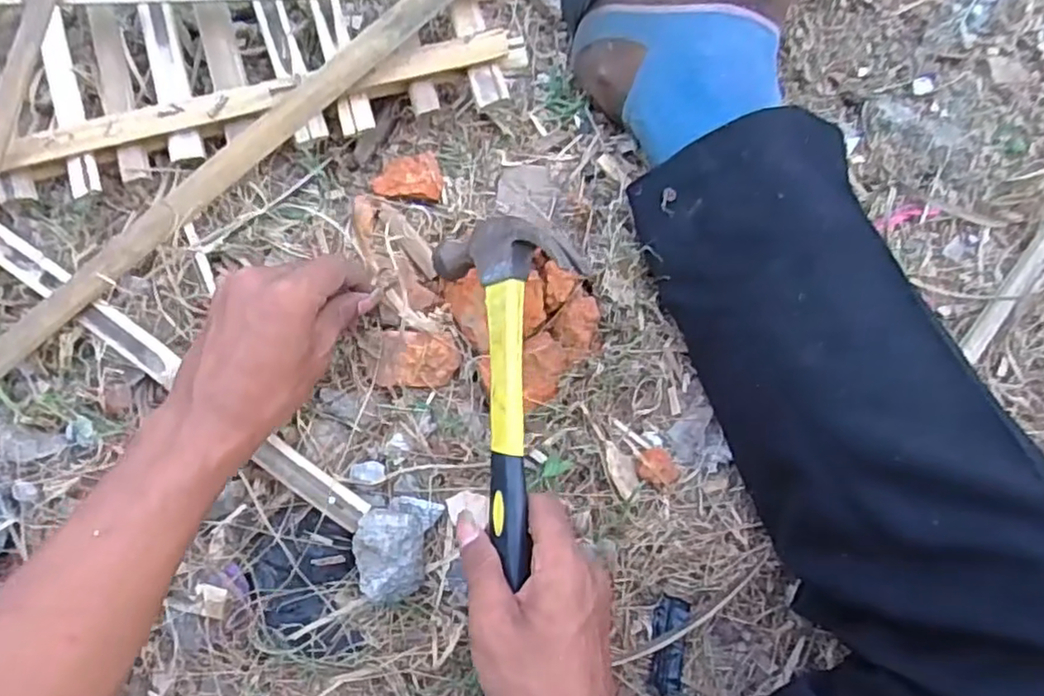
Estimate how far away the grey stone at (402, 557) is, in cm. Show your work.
Opposite edges: (396, 497), (396, 602)
True size ≈ 6.5 cm
Size in the image = 602 - 497 = 105 px
Focal length ≈ 660 px
Distance = focal length * true size / size in the image = 660 * 6.5 / 105 = 40.9 cm
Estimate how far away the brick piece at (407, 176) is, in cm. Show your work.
Opposite edges: (370, 181), (444, 181)
True size ≈ 4.8 cm
Size in the image = 444 - 370 = 74 px
Distance = focal length * true size / size in the image = 660 * 4.8 / 74 = 42.8 cm
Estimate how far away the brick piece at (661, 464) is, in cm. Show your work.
Opposite edges: (636, 470), (680, 470)
True size ≈ 2.7 cm
Size in the image = 680 - 636 = 44 px
Distance = focal length * true size / size in the image = 660 * 2.7 / 44 = 40.5 cm
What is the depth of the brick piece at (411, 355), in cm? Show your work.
Opposite edges: (366, 359), (461, 359)
True size ≈ 6.1 cm
Size in the image = 461 - 366 = 95 px
Distance = focal length * true size / size in the image = 660 * 6.1 / 95 = 42.4 cm
